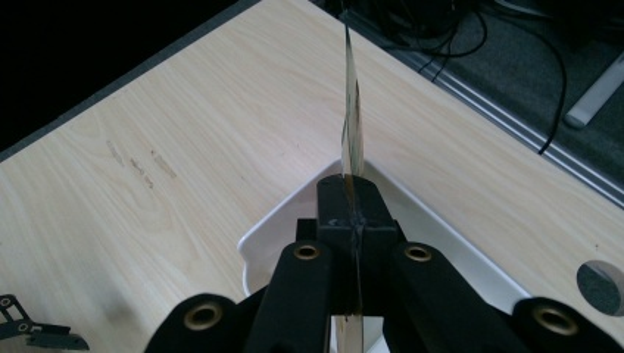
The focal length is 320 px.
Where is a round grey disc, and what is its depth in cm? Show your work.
Pixel: (602, 287)
Edges: (600, 261), (600, 312)
Size in pixels = 312 − 261 = 51 px
Real size ≈ 4.7 cm
Depth = focal length × real size / size in pixels = 320 × 4.7 / 51 = 29.5 cm
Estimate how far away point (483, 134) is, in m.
0.367
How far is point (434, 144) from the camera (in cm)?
36.5
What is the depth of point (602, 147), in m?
1.052
